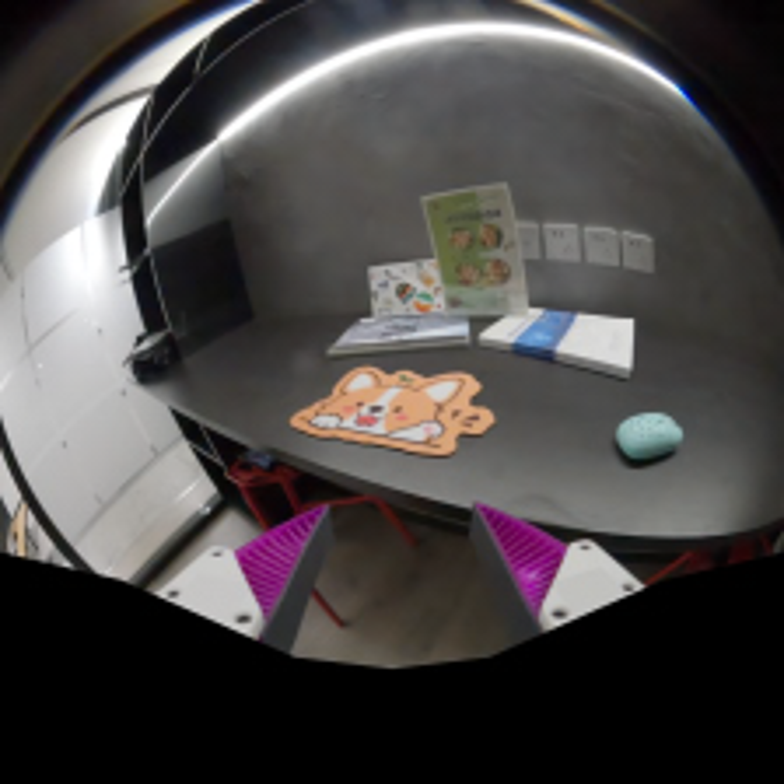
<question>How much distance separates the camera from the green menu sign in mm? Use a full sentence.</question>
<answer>Measured from the camera, the green menu sign is 612 millimeters away.</answer>
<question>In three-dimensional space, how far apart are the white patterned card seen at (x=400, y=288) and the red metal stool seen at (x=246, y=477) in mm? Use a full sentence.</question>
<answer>From the white patterned card seen at (x=400, y=288) to the red metal stool seen at (x=246, y=477) it is 666 millimeters.</answer>
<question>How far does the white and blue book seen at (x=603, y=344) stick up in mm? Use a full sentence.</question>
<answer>The white and blue book seen at (x=603, y=344) stands 32 millimeters high.</answer>
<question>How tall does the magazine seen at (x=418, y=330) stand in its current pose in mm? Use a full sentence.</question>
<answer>As it sits, the magazine seen at (x=418, y=330) is 25 millimeters tall.</answer>
